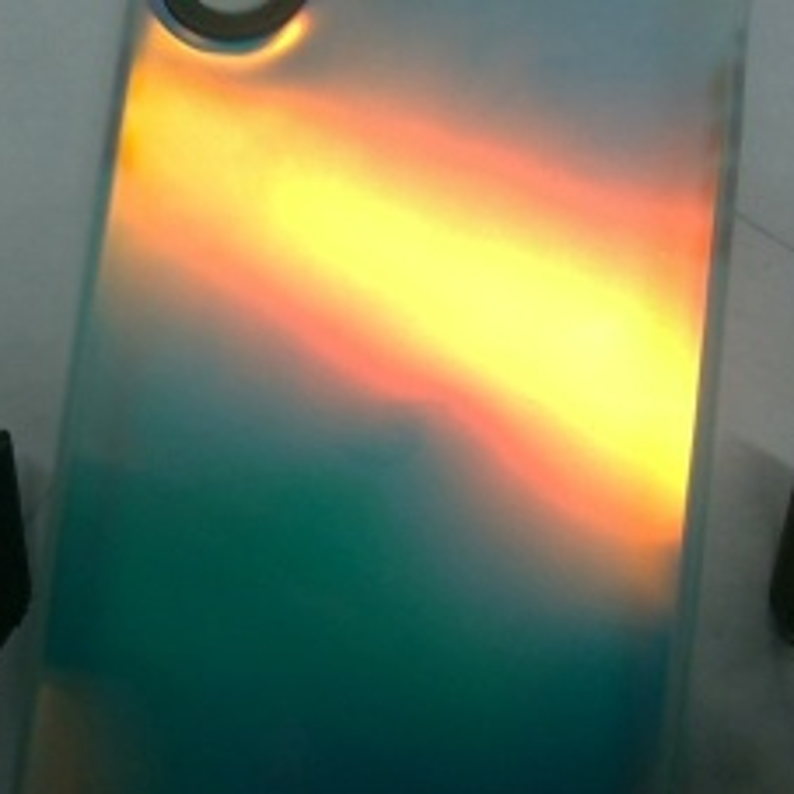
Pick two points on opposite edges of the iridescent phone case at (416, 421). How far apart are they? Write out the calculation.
Real span ~ 8.2 cm
Edges: (73, 387), (703, 450)
Span in pixels = sqrt((703 - 73)**2 + (450 - 387)**2) = 633 px
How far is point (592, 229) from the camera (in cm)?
9.8
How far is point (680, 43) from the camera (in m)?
0.101
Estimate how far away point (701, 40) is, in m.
0.100
